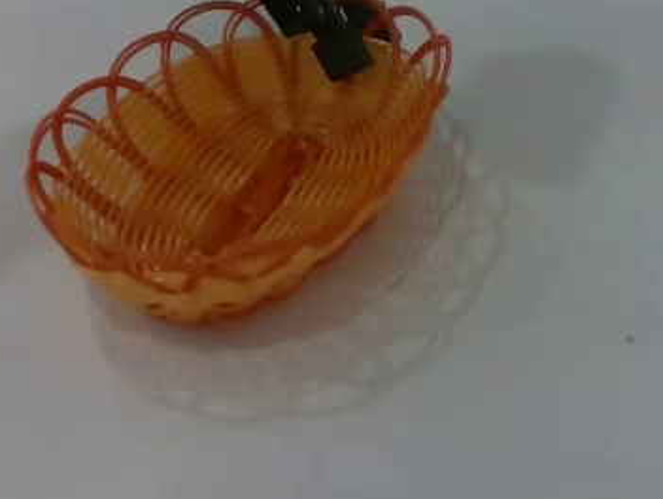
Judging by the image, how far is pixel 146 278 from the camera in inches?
13.41

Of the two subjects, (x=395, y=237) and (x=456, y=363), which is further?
(x=395, y=237)

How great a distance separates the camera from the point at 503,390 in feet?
1.135

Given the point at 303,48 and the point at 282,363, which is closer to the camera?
the point at 282,363

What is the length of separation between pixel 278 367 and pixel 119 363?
50 mm

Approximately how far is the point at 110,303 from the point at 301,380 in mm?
74

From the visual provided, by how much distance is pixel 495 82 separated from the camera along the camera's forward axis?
1.580 ft

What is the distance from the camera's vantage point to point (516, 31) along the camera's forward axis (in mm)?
516

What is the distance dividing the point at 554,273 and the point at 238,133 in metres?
0.132

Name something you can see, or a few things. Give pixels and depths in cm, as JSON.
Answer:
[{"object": "basket", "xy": [218, 275], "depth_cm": 33.6}]

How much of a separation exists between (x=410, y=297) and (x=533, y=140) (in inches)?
4.14

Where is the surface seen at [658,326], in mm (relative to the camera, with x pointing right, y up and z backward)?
(102, -24, -366)

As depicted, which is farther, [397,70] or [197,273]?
[397,70]

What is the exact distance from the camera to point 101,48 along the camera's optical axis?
1.690 feet

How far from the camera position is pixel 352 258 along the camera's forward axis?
0.395m

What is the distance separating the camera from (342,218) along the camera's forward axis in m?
0.357

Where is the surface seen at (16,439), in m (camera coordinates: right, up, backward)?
(-0.092, -0.055, -0.335)

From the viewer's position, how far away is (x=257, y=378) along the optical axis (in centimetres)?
35.2
